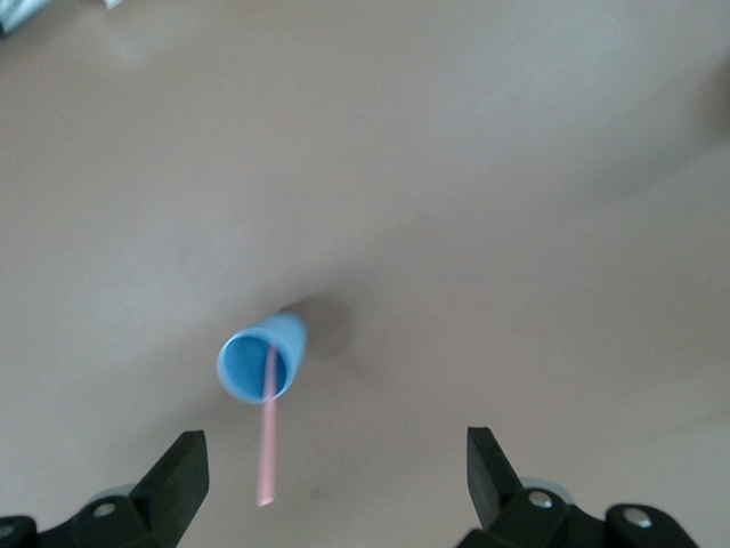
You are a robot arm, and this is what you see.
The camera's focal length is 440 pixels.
the cup z distance from camera (centimeters) ... 52.2
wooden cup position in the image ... not in frame
the spot at (278, 525) ↔ the spot at (250, 485) distance (centimeters) ... 7.3
